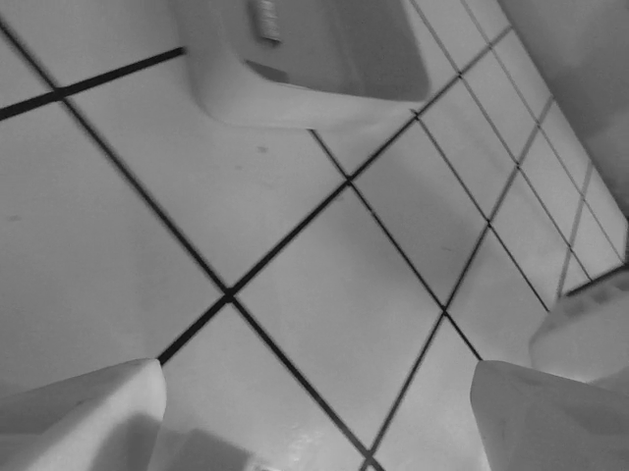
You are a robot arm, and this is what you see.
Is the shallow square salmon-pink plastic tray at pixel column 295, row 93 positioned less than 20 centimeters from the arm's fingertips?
yes

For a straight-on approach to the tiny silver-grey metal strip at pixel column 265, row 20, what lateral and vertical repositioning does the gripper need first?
left 2.8 centimeters, up 8.5 centimeters

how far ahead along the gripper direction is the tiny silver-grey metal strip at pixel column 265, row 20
approximately 17.2 centimeters

